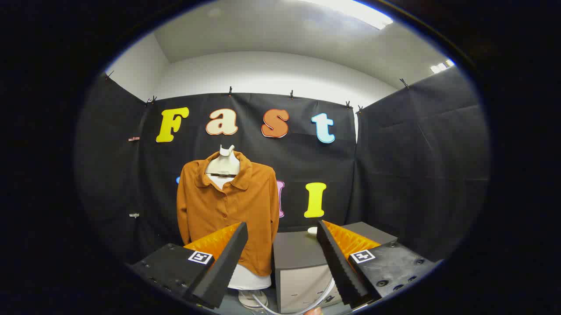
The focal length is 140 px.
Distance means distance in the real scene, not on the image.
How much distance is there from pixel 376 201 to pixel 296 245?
2.385ft

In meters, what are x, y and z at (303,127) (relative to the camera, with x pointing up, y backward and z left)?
(0.311, -1.058, -0.146)

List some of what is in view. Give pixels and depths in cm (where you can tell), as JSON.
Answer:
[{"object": "clear tube", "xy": [317, 302]}, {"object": "grey box-shaped cabinet", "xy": [298, 258], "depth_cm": 40.8}, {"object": "pale mannequin torso", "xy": [223, 162], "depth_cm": 54.2}, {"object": "rust-brown shirt", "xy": [227, 205], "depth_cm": 49.7}]

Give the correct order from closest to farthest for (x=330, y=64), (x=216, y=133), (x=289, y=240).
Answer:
(x=289, y=240) < (x=216, y=133) < (x=330, y=64)

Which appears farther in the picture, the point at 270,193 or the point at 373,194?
the point at 373,194

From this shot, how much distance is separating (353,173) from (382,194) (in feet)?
1.174

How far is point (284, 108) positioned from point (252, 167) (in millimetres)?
718

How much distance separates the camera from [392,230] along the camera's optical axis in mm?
641

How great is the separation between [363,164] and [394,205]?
0.478m

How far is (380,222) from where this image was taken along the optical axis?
77.1cm

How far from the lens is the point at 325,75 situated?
1.220m

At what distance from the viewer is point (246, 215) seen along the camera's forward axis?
505 mm

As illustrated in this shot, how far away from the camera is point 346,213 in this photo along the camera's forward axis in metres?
1.090

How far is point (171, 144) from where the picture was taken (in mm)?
796

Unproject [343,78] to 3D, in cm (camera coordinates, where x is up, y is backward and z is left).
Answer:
(113.8, -127.0, -69.4)

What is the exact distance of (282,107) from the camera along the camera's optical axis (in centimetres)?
104.1

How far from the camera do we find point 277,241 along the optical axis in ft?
1.808

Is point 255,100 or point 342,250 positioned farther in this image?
point 255,100
